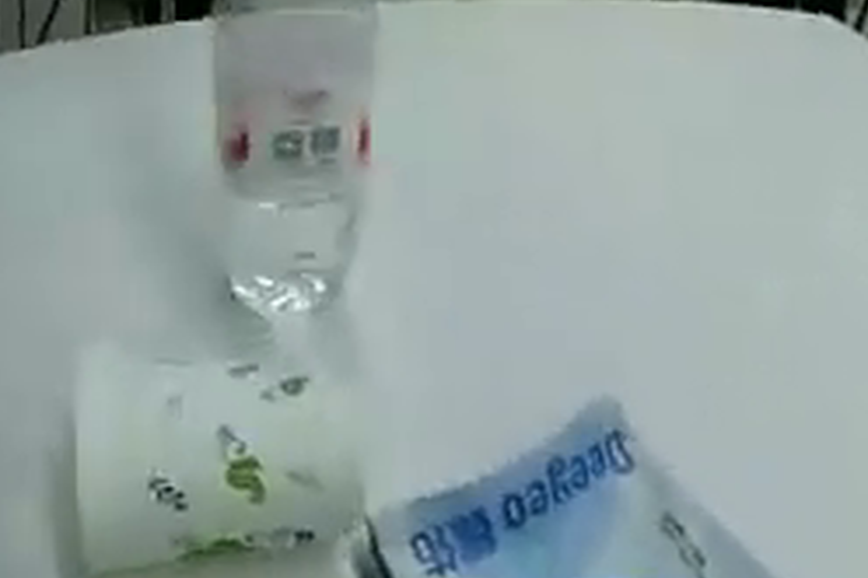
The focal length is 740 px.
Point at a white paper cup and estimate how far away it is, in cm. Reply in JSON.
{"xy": [201, 460], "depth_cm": 19.2}
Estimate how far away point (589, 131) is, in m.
0.474
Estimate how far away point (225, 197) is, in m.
0.277
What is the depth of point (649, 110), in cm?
51.3
